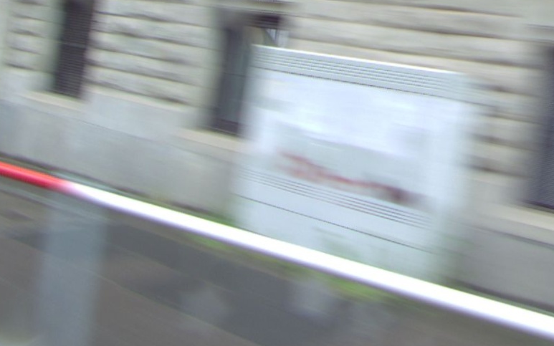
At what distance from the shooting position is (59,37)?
9.80 metres

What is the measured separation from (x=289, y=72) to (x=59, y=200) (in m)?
2.96

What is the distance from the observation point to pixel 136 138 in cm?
806

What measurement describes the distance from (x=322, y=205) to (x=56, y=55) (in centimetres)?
556

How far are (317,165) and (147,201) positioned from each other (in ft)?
8.58

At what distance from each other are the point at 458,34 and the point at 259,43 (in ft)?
8.03

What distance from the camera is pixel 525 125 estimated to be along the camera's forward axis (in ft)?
17.0

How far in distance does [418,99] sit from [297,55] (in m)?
1.79

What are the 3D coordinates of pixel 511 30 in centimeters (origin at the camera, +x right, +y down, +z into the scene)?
(178, -104, 514)

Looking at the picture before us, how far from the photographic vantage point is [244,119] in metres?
7.37

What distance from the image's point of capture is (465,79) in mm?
5381

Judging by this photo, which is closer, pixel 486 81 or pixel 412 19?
pixel 486 81

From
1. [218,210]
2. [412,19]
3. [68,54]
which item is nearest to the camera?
[412,19]

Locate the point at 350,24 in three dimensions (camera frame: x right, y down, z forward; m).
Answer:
(0.64, -1.26, 6.18)

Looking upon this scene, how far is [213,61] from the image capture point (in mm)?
7723

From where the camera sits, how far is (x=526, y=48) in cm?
504

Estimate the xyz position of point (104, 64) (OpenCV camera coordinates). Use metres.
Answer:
(-1.91, -1.22, 8.61)

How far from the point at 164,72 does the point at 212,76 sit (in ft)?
1.70

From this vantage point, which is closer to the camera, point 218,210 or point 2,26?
point 218,210

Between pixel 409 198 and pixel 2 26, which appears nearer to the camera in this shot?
pixel 409 198

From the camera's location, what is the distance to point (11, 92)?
9840 mm

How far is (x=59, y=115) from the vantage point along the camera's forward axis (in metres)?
9.10

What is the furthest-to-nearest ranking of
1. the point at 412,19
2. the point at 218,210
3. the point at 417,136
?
1. the point at 218,210
2. the point at 412,19
3. the point at 417,136
